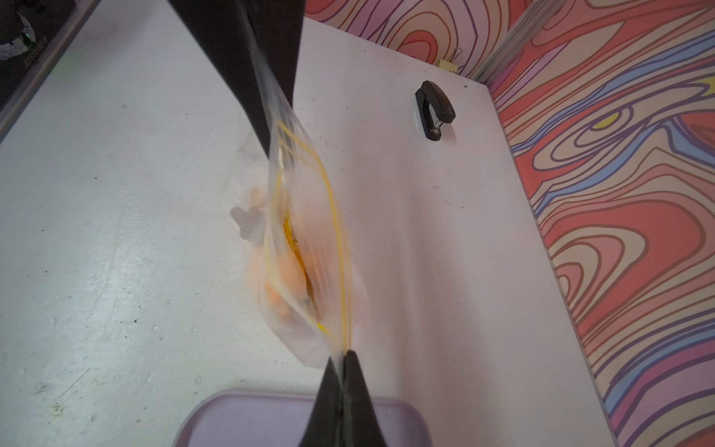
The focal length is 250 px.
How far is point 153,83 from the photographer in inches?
11.93

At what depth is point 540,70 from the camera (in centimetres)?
51.2

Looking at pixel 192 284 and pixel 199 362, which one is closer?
pixel 199 362

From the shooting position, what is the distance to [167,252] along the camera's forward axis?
0.785ft

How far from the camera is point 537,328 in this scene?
1.182 feet

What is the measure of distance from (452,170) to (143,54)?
46.9cm

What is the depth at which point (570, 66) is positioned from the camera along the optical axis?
1.519 ft

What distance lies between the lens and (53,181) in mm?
230

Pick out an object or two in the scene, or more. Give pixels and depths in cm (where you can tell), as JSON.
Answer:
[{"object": "tray", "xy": [270, 421], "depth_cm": 21.5}, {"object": "resealable bag", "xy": [308, 240]}]

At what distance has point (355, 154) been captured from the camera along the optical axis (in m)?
0.369

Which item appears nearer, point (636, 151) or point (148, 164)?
point (148, 164)

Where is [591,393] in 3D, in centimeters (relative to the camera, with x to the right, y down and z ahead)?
(34.5, 22.4, 35.2)

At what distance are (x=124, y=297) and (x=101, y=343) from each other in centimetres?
3.4

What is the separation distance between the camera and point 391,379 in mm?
263

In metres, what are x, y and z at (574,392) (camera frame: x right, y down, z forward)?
(0.311, 0.215, 0.341)

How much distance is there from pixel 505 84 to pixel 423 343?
0.597m

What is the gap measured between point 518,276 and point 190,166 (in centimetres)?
47.6

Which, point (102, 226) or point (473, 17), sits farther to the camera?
point (473, 17)
